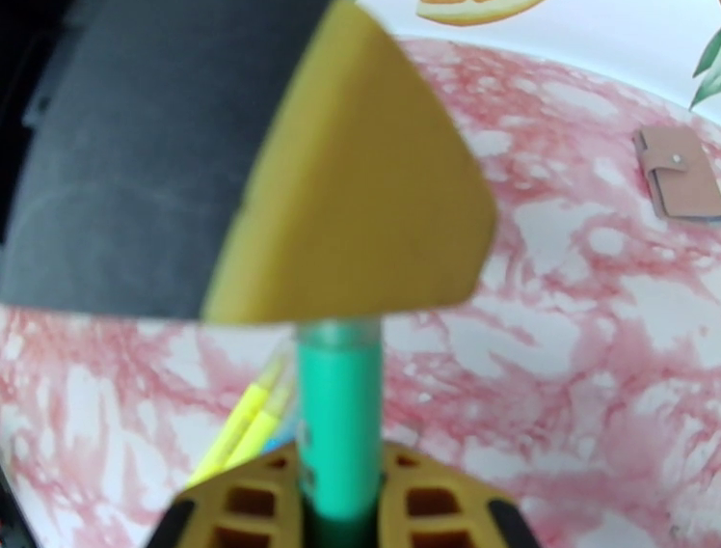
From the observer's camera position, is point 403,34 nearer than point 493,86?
No

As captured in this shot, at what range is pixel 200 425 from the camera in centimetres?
24.3

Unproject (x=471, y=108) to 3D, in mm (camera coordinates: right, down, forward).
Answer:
(106, -155, 345)

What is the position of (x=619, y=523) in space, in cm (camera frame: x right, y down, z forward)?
(14.9, 14.3, 15.3)

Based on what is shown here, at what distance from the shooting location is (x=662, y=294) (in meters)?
0.215

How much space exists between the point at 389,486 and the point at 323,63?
6.8 cm

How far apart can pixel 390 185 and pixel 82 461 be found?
349 mm

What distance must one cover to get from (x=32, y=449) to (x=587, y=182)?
555 mm

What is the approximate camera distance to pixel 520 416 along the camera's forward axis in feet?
0.674

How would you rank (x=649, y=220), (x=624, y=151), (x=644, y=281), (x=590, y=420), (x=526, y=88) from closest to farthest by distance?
1. (x=590, y=420)
2. (x=644, y=281)
3. (x=649, y=220)
4. (x=624, y=151)
5. (x=526, y=88)

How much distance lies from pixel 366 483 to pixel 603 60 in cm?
49.2

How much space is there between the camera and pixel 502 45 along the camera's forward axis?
411 millimetres

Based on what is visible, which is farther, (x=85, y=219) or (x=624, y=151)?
(x=624, y=151)

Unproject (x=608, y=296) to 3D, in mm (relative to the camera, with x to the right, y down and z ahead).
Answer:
(165, 16, 226)

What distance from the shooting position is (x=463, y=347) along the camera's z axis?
0.235 m

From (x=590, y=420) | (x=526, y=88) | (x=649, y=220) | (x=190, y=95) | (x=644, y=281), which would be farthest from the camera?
(x=526, y=88)

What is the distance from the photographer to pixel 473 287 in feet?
0.184

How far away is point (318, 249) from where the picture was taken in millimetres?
36

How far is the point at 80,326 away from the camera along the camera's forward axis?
1.042 feet

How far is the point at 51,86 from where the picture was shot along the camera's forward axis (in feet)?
0.099

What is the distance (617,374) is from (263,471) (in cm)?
22.0

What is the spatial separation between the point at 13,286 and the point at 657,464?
0.278 meters

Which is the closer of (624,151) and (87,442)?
(87,442)
